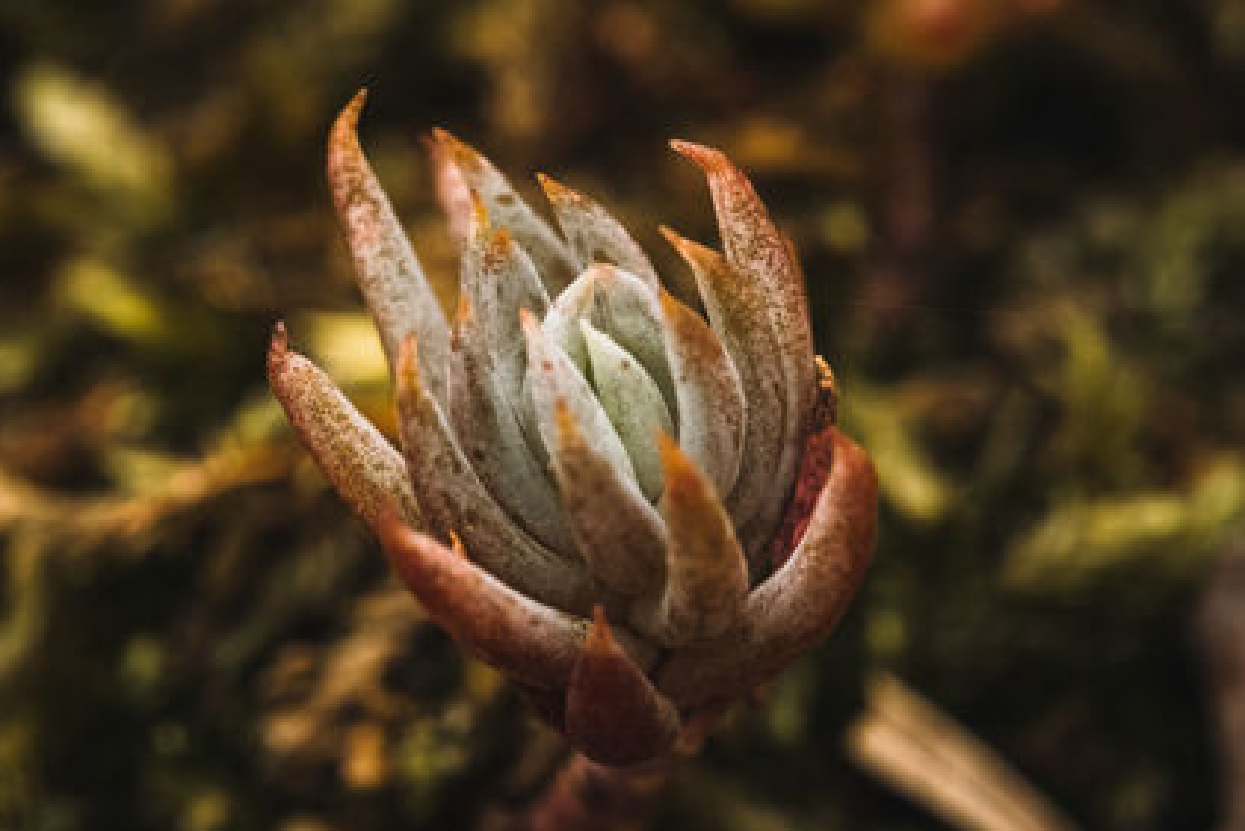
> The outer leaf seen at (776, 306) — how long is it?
0.7 in
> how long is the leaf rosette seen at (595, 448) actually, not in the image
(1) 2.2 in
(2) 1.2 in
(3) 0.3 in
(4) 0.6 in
(2)
